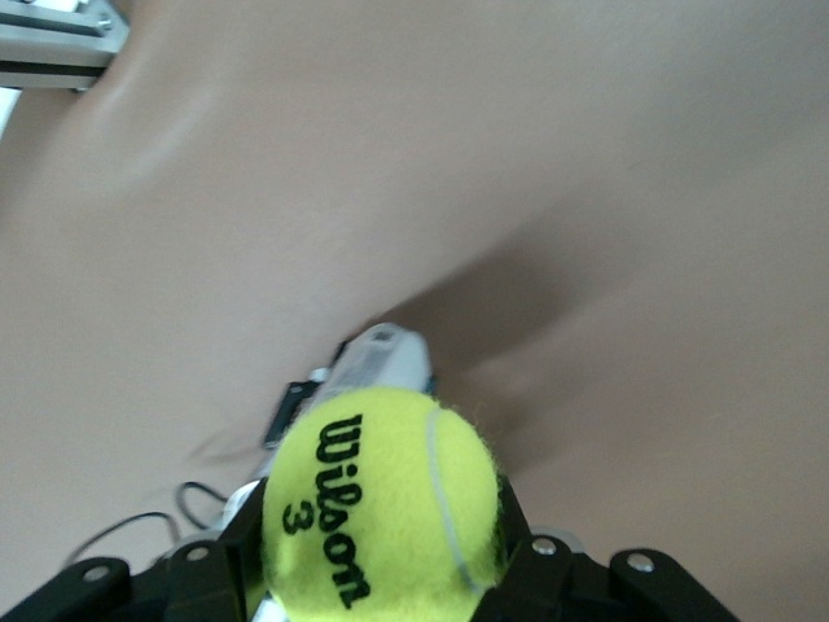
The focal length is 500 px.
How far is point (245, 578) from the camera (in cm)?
12.1
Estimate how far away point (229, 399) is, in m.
0.51
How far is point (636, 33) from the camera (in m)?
0.31
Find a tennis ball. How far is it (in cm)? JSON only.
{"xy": [381, 511], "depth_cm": 11.1}
